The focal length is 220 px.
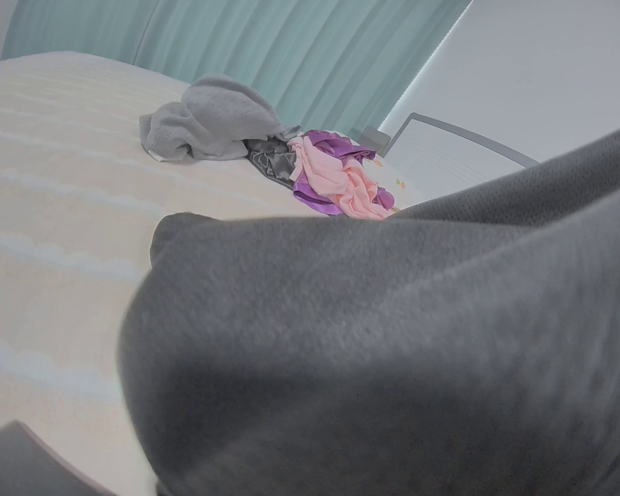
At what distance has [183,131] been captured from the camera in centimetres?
23.7

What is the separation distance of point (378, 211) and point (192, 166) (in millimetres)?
319

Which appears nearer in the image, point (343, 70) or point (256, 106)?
point (256, 106)

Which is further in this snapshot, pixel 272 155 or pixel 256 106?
pixel 272 155

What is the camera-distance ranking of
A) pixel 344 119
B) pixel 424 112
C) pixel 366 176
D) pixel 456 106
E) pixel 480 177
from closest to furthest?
pixel 366 176 < pixel 480 177 < pixel 456 106 < pixel 424 112 < pixel 344 119

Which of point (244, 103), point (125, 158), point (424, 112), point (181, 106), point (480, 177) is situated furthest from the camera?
point (424, 112)

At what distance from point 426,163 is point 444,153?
10.0 cm

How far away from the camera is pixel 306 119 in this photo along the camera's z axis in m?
1.380

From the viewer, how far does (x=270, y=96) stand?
1239 millimetres

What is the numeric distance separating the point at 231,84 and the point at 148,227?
0.291 meters

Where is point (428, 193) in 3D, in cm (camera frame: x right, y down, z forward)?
(52.3, -24.5, 88.2)

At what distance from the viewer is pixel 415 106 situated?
3.752 ft

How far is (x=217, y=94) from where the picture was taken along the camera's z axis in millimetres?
280

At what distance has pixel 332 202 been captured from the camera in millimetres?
393

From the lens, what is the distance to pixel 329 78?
1.213 m

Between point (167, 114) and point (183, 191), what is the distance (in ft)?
0.377

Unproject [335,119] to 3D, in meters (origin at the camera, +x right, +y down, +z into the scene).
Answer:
(0.175, -0.912, 1.424)

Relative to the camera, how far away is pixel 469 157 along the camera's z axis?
29.02 inches

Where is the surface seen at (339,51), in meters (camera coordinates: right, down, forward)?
(0.172, -1.246, 1.099)

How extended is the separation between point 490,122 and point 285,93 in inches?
46.16

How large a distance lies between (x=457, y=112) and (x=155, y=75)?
1406mm

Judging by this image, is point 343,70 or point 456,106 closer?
point 456,106

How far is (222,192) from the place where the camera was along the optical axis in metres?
0.261
